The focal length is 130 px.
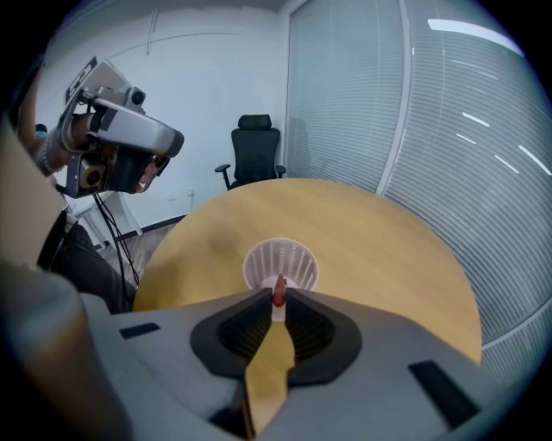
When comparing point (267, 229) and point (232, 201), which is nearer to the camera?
point (267, 229)

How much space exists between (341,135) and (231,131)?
112.1 centimetres

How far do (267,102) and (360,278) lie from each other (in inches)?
67.15

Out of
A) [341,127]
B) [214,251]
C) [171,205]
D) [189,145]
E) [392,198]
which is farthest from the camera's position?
[171,205]

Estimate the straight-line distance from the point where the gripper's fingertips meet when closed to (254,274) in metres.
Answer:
0.068

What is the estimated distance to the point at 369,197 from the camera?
54.5cm

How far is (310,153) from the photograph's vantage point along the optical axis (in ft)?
3.327

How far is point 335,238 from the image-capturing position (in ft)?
1.063

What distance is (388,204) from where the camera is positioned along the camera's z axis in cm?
50.7

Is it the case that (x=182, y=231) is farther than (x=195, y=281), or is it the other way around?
(x=182, y=231)

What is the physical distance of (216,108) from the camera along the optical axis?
38.89 inches

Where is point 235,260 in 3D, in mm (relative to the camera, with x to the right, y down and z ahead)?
(-89, 76, 259)

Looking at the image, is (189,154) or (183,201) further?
(183,201)

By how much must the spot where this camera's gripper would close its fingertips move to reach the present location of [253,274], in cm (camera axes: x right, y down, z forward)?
(-2.5, 1.3, 5.7)

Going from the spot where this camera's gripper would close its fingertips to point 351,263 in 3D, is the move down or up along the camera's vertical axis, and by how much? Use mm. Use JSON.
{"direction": "down", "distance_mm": 34}

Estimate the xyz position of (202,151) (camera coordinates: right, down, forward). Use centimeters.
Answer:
(-81.6, -79.3, 118.8)

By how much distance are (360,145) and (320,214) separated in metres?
0.591

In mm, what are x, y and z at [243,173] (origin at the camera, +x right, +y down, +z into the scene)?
(-378, -566, 1374)

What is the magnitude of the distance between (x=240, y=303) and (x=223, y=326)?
2.5cm

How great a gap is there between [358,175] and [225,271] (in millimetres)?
854

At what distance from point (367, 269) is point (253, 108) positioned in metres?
1.657

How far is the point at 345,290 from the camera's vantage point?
0.696 feet

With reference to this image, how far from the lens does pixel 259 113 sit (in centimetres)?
115.9

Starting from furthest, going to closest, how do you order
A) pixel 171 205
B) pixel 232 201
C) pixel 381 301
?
1. pixel 171 205
2. pixel 232 201
3. pixel 381 301

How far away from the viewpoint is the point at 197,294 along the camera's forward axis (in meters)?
0.195

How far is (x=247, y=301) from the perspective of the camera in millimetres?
80

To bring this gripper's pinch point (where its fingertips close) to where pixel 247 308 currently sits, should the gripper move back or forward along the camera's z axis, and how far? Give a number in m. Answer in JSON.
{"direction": "back", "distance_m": 0.036}
